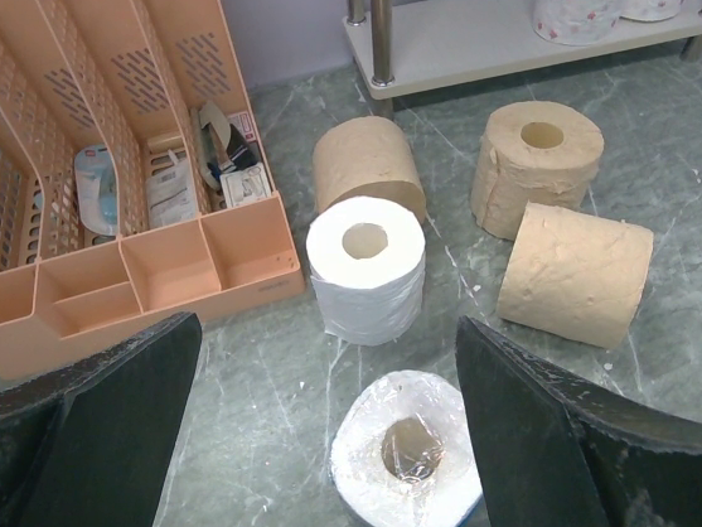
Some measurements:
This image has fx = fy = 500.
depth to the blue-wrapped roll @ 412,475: 31.2 cm
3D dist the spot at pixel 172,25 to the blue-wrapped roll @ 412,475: 55.8 cm
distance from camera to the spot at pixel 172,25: 58.3 cm
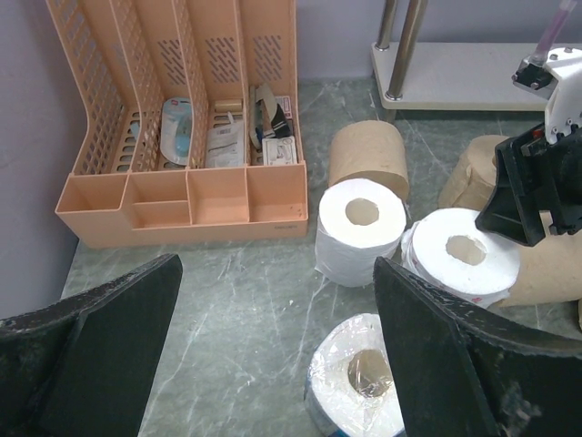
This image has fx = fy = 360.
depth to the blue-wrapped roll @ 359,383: 31.2 cm
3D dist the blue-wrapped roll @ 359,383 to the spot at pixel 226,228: 27.4 cm
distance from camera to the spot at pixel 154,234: 50.1 cm
